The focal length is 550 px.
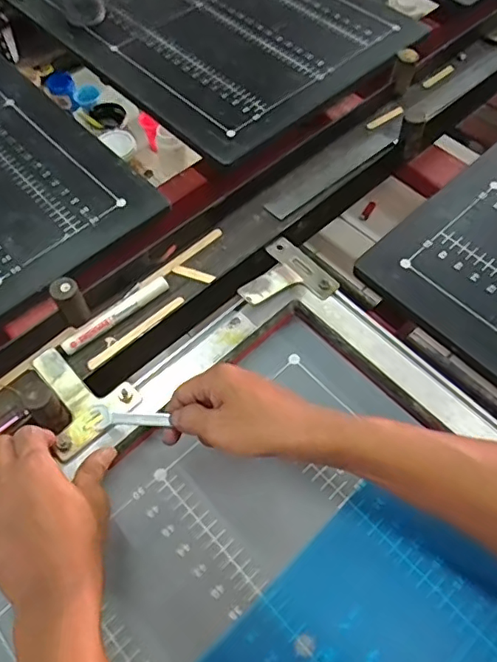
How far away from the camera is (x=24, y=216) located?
24.46 inches

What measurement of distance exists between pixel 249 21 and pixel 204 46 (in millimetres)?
86

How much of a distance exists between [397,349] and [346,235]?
1.31 m

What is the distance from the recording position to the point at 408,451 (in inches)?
13.79

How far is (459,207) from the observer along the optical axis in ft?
2.03

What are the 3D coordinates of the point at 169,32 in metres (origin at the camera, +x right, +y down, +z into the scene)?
(-0.118, -0.447, 0.814)

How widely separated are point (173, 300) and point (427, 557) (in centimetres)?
32.3

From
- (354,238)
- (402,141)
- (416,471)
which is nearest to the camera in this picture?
(416,471)

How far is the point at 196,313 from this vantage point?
55.3cm

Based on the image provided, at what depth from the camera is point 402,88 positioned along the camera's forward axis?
2.268 feet

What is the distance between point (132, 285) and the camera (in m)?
0.56

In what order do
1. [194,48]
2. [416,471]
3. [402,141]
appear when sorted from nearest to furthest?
[416,471], [402,141], [194,48]

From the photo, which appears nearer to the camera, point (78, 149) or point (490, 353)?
point (490, 353)

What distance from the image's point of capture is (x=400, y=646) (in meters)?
0.40

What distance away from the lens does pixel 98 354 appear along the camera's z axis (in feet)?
1.71

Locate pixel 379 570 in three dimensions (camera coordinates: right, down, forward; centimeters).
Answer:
(10.1, 18.4, 42.6)

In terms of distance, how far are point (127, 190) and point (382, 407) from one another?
0.38 m

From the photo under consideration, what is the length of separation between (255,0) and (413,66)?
13.01 inches

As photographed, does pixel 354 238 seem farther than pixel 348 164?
Yes

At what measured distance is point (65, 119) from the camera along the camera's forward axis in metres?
0.72

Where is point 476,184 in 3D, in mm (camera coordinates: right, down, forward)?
(270, -173, 646)

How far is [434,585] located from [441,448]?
0.460ft
